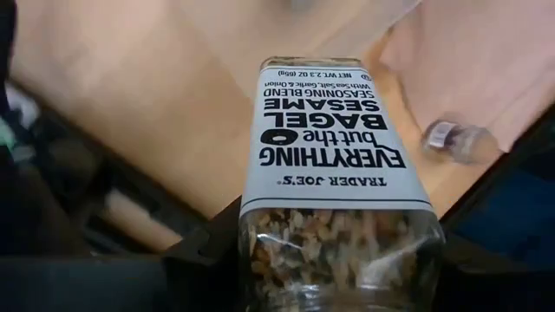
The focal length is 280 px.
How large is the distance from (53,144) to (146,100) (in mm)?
70

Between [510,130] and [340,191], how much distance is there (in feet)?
1.291

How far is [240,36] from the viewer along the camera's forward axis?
0.230 m

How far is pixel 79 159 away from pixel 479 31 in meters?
0.386

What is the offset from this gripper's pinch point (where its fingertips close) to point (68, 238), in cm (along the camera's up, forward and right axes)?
(-1.7, 1.5, -10.5)

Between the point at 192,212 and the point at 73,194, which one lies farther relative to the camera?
the point at 192,212

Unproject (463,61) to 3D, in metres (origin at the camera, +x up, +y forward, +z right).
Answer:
(0.103, 0.293, 0.193)

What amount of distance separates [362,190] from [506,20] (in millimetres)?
355

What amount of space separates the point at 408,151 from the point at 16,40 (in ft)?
1.154

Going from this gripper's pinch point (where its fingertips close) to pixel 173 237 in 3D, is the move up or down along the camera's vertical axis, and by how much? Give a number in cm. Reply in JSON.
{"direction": "down", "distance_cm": 5.1}

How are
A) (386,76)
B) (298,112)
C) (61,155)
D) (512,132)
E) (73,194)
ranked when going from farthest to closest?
(512,132), (386,76), (61,155), (73,194), (298,112)

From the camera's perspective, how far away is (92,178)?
197mm

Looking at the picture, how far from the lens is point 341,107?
3.30 inches

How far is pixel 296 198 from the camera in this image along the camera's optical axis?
5.9cm

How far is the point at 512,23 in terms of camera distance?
296 millimetres

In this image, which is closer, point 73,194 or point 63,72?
point 73,194

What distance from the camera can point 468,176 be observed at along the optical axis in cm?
34.9

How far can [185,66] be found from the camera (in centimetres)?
22.5

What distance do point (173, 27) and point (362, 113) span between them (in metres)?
0.191

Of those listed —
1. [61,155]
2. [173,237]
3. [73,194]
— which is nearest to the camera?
[73,194]

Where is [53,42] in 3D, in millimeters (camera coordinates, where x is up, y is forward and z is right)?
(82, 197, -161)

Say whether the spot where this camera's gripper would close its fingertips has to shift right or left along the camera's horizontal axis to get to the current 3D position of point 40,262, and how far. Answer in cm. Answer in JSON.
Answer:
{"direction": "left", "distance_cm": 4.1}

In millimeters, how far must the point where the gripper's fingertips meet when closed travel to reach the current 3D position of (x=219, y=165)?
161

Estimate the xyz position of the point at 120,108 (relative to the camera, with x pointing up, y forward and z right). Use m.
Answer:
(0.040, 0.221, -0.127)

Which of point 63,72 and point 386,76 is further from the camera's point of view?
point 386,76

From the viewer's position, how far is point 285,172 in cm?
6.4

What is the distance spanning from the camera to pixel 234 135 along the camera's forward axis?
0.252 meters
